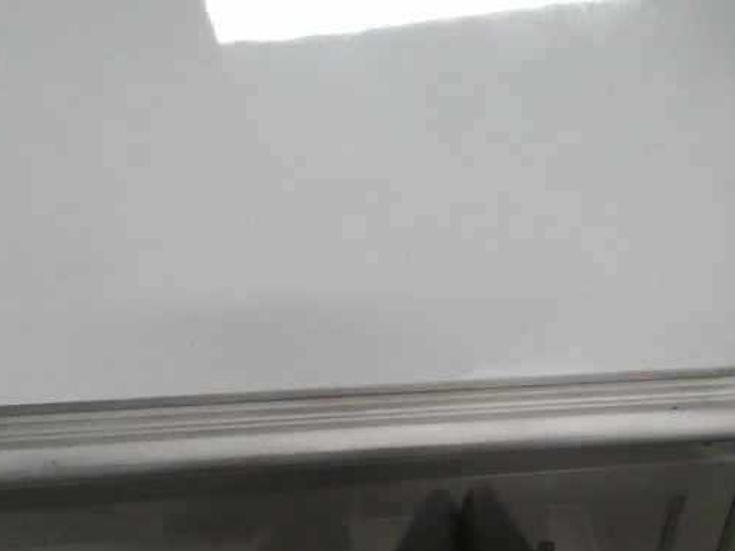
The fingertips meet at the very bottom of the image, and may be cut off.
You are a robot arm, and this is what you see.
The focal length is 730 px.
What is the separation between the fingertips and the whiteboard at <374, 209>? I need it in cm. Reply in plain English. The gap between the jaw tips and the whiteboard at <374, 209> is about 10.8 cm.
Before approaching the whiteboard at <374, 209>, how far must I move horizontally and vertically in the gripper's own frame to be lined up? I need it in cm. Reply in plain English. The alignment correction needed for the whiteboard at <374, 209> in gripper coordinates is 2.4 cm left and 3.5 cm up.
